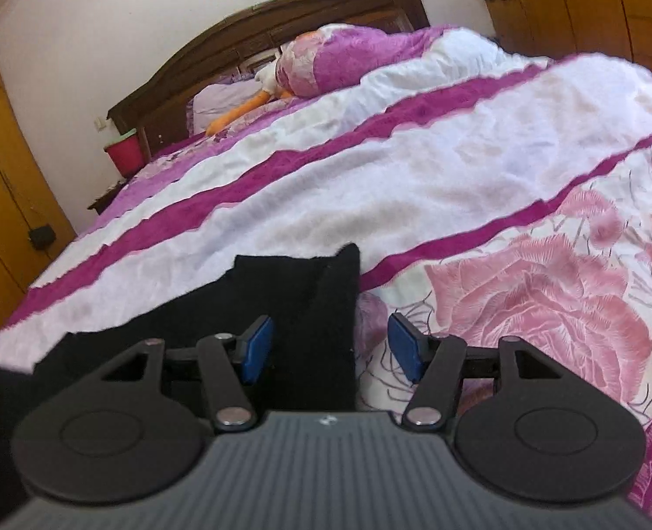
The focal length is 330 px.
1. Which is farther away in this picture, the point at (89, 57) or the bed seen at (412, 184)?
the point at (89, 57)
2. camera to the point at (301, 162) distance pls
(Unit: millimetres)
390 millimetres
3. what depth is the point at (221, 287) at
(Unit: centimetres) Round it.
24 centimetres
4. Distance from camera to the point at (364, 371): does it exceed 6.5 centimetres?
yes
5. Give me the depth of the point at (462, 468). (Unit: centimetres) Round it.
4 centimetres
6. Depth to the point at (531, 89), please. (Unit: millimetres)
292 millimetres
